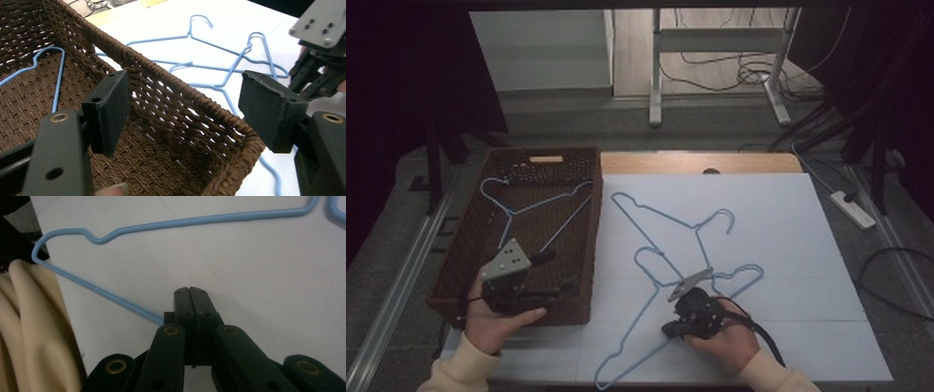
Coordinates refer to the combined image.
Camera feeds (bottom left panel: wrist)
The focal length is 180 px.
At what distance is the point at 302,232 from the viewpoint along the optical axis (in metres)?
0.105

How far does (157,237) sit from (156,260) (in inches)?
0.70

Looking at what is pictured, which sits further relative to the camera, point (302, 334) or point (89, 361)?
point (89, 361)

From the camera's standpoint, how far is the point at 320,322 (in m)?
0.093

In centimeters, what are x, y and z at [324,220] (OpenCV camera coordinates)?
(8.9, -4.3, 10.3)

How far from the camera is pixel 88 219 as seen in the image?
15.2cm

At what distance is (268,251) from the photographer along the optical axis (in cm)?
10.8

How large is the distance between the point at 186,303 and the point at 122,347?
2.47 inches

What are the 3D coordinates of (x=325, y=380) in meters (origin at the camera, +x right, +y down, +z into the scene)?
(0.041, 0.023, 0.047)

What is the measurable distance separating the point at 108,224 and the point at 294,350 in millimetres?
155

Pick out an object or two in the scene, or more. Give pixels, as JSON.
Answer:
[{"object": "cream sleeve", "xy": [33, 330]}]

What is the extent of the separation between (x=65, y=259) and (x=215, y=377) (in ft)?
0.486

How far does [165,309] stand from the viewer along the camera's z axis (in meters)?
0.117

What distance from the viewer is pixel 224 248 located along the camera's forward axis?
0.115 metres

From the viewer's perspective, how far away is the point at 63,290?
14.4cm

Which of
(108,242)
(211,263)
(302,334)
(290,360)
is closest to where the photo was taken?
(290,360)

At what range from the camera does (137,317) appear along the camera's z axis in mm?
122

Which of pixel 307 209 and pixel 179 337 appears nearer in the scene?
pixel 179 337
